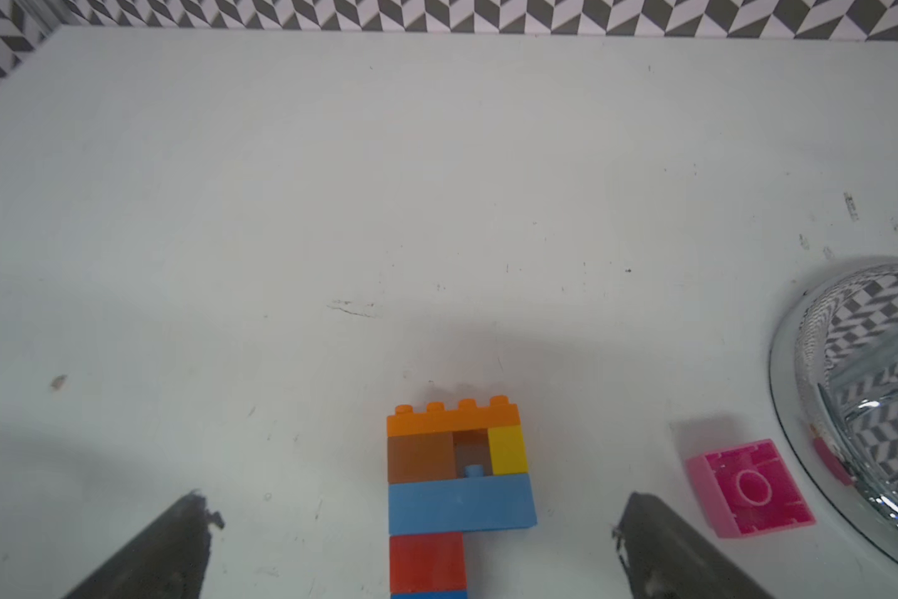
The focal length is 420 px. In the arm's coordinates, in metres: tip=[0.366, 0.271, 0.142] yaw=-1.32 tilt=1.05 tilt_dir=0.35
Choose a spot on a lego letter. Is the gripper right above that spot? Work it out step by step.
Lego letter: pixel (457, 499)
Where the gripper would land: (443, 540)
Gap right in the image ≈ 0.007 m
Gap up in the image ≈ 0.014 m
Image right, in the arm's axes = (cos(yaw), sin(yaw)) = (cos(-1.32), sin(-1.32)) = (0.248, -0.969)
Image up, in the arm's axes = (-sin(yaw), cos(yaw)) = (0.969, 0.248)
Move = gap right × image right + gap up × image up = 0.007 × (0.248, -0.969) + 0.014 × (0.969, 0.248) = (0.015, -0.003) m
Target = tip + move = (0.366, 0.271) + (0.015, -0.003) = (0.381, 0.268) m
Length of the move = √(0.015² + (-0.003)²) = 0.015 m
Lined up (within 0.02 m)? 0.015 < 0.02, so yes
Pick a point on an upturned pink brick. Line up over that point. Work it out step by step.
Upturned pink brick: pixel (750, 488)
Where the gripper would land: (443, 540)
Gap right in the image ≈ 0.131 m
Gap up in the image ≈ 0.019 m
Image right, in the arm's axes = (cos(yaw), sin(yaw)) = (cos(-1.32), sin(-1.32)) = (0.248, -0.969)
Image up, in the arm's axes = (-sin(yaw), cos(yaw)) = (0.969, 0.248)
Move = gap right × image right + gap up × image up = 0.131 × (0.248, -0.969) + 0.019 × (0.969, 0.248) = (0.051, -0.122) m
Target = tip + move = (0.366, 0.271) + (0.051, -0.122) = (0.417, 0.149) m
Length of the move = √(0.051² + (-0.122)²) = 0.132 m
Lined up to begin with (within 0.02 m)? 0.132 ≥ 0.02, so no
